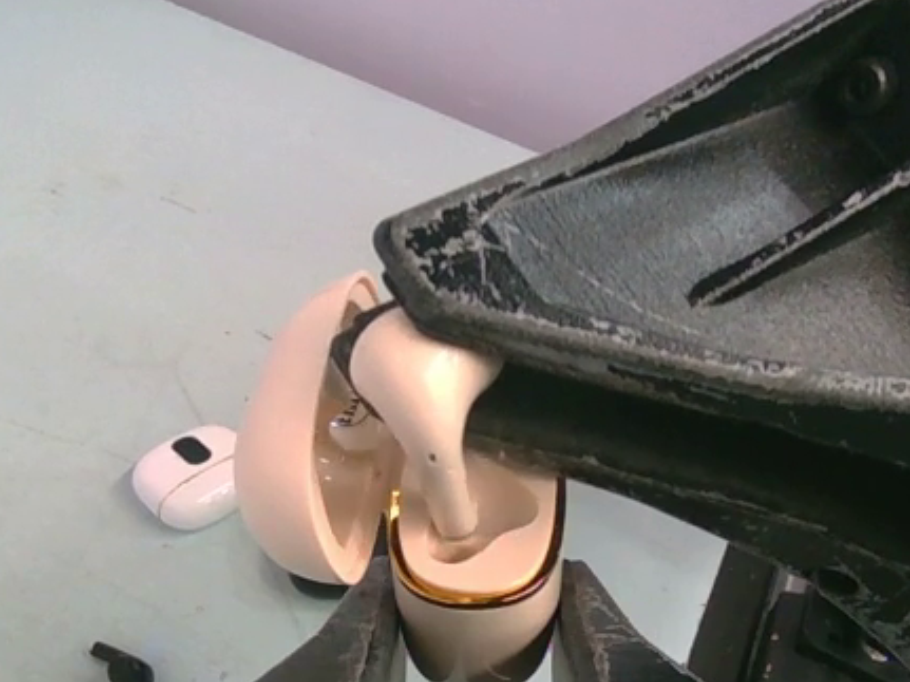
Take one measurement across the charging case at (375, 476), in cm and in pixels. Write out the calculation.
True size: about 5.2 cm
Opposite edges: (266, 361), (544, 654)
Apparent size = sqrt((544 - 266)^2 + (654 - 361)^2) = 404 px
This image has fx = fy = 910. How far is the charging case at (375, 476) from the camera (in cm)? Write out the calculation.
Depth = focal length * true size / apparent size = 910 * 5.2 / 404 = 11.7 cm
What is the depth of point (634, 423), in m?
0.116
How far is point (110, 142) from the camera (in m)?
0.597
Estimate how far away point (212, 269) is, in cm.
52.9
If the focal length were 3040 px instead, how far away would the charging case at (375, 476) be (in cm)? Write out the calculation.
Depth = focal length * true size / apparent size = 3040 * 5.2 / 404 = 39.1 cm
